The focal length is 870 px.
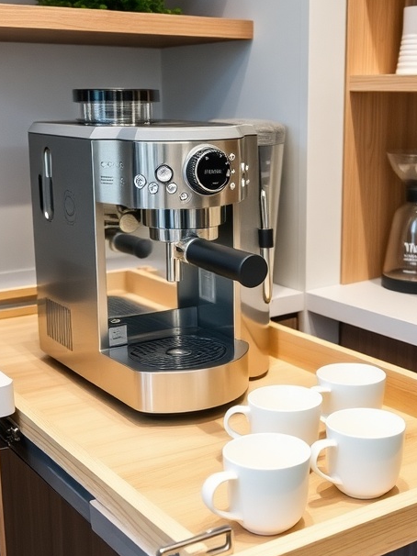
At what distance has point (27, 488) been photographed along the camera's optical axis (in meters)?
1.29

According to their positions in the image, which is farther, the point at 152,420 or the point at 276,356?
the point at 276,356

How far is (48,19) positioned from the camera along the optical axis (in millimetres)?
1386

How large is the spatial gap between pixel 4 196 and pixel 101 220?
1.99 feet

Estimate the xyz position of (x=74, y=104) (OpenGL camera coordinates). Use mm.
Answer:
(-267, 348, -1769)

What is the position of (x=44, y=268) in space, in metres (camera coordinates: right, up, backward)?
(-0.25, 0.01, -1.34)

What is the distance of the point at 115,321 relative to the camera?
122cm

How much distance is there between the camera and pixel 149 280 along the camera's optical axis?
158 cm

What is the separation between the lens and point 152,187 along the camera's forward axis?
1.09 metres

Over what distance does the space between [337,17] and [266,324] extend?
21.5 inches

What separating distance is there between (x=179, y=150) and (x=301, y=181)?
460 mm

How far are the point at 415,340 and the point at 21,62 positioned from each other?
920 millimetres

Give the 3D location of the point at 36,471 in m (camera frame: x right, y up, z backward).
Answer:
(-0.22, -0.24, -1.10)

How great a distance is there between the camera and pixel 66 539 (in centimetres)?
134

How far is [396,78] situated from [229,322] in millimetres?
498

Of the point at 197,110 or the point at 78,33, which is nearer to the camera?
the point at 78,33

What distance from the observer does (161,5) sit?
1.56m

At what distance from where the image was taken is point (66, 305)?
1.27 metres

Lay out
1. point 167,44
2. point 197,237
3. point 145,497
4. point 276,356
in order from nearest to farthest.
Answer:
point 145,497 < point 197,237 < point 276,356 < point 167,44

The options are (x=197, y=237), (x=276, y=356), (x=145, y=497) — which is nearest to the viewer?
(x=145, y=497)

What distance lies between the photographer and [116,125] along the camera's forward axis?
3.94 feet

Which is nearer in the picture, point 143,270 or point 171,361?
point 171,361

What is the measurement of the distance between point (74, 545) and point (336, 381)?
0.53 meters
